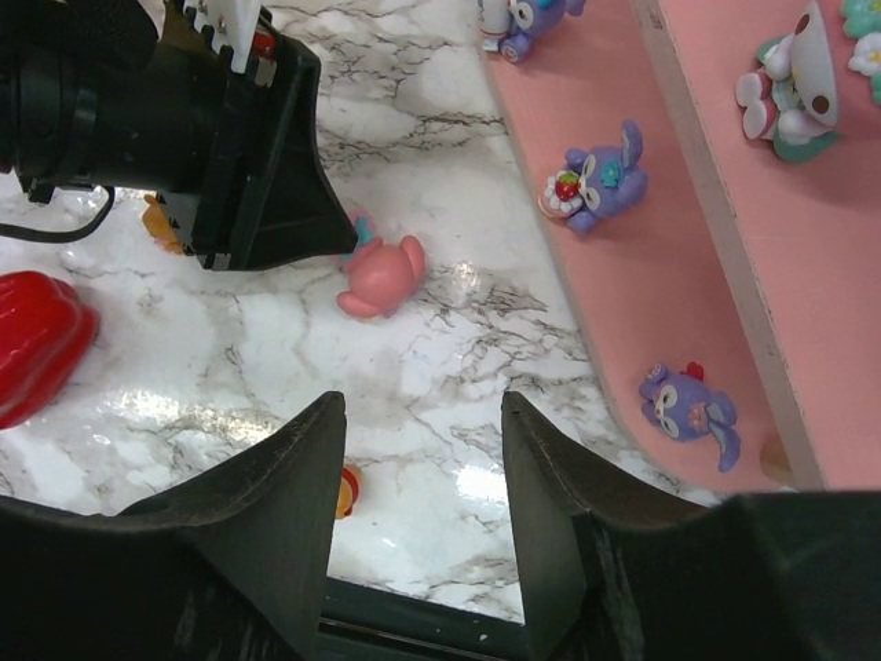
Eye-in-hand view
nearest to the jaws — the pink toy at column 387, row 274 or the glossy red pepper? The pink toy
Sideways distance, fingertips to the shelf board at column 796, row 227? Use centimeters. 11.4 centimetres to the right
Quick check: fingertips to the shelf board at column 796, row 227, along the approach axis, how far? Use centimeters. 4.8 centimetres
